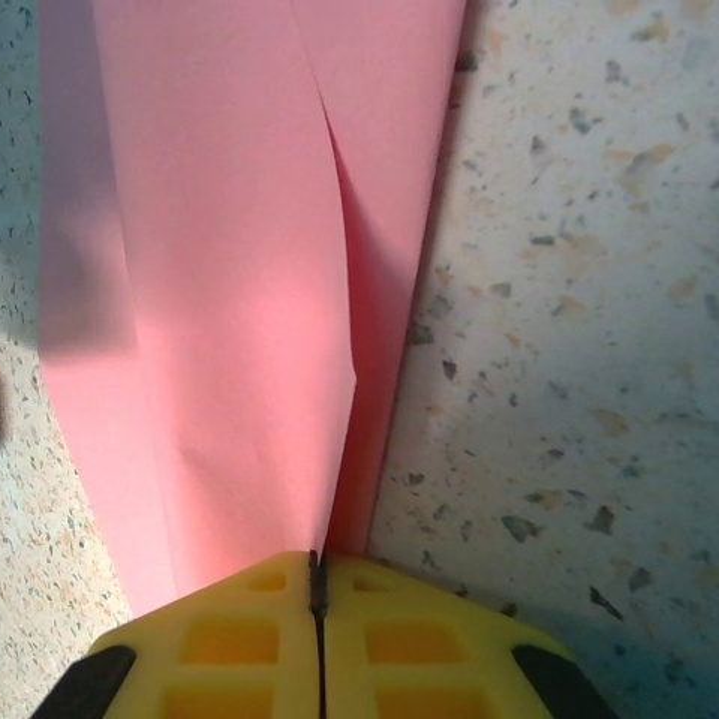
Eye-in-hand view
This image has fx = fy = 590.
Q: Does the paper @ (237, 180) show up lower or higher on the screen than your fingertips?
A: higher
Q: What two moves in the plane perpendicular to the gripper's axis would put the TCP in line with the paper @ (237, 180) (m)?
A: 0.013 metres left, then 0.059 metres up
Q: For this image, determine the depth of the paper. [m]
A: 0.085 metres
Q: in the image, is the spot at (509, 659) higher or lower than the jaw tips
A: lower
